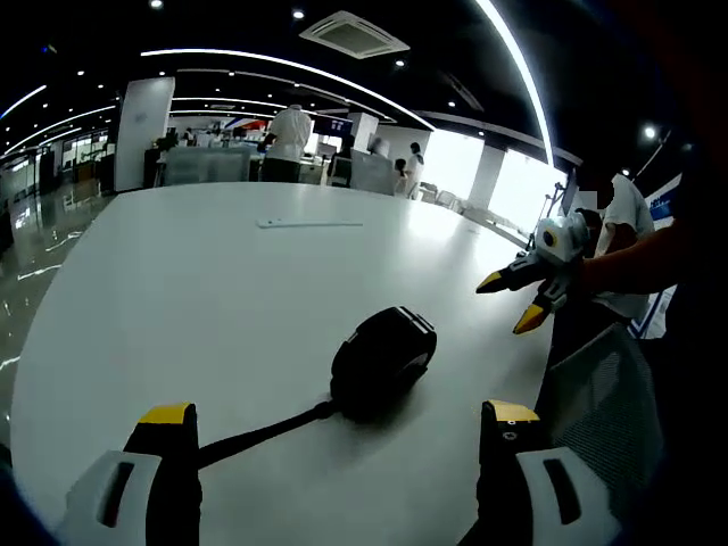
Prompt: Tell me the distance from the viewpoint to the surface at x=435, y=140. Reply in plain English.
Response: Around 526 centimeters.

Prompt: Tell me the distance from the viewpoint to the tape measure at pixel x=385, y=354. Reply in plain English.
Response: Around 16 centimeters.

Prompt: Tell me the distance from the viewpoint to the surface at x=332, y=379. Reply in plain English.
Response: Around 18 centimeters.

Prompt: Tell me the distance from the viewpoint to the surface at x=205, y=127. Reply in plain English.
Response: Around 427 centimeters.

